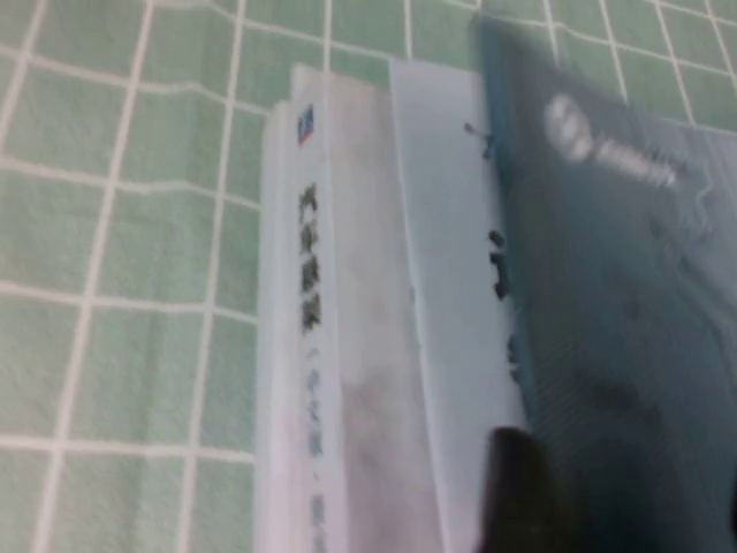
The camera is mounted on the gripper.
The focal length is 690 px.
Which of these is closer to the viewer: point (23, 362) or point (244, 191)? point (23, 362)
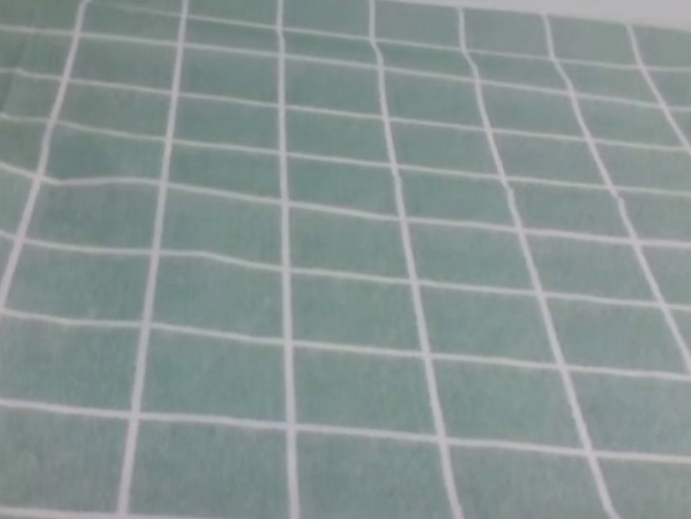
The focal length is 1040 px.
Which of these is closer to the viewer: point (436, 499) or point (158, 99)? point (436, 499)
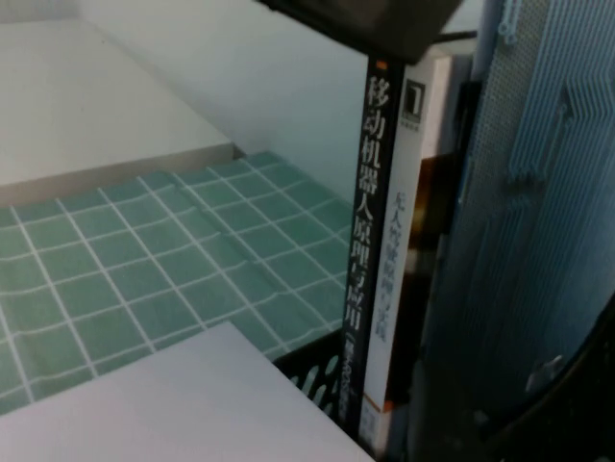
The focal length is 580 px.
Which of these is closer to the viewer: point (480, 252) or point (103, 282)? point (480, 252)
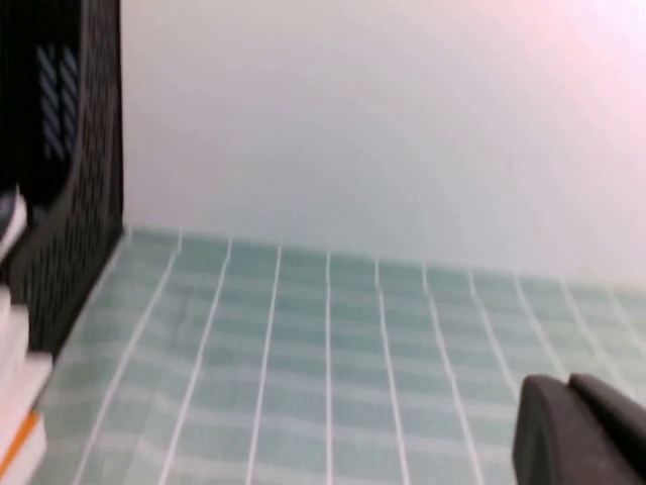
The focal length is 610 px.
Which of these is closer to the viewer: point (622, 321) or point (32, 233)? point (32, 233)
